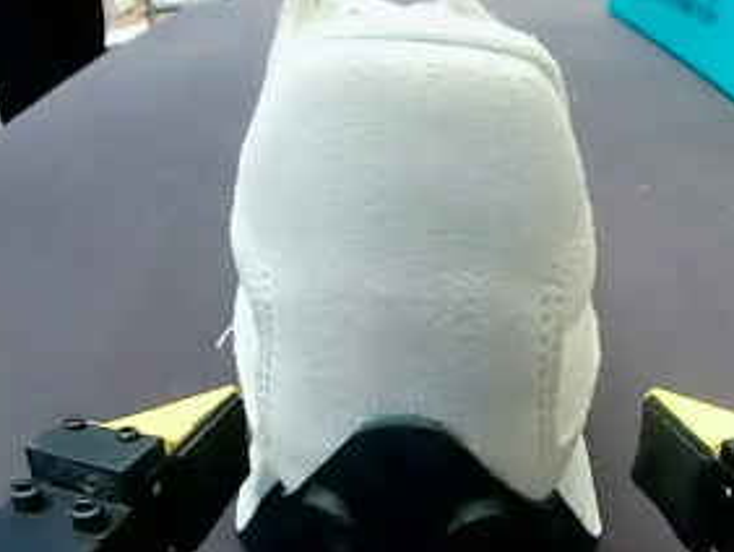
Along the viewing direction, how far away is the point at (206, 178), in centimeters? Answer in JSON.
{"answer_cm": 30.1}

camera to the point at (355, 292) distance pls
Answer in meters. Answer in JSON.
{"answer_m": 0.068}

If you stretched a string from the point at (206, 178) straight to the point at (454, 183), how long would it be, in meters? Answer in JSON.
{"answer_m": 0.263}

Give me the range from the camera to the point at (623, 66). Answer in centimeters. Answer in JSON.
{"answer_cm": 41.1}

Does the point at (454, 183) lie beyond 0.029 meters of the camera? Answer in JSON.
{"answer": true}

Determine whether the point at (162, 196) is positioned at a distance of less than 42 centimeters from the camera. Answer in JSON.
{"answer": true}

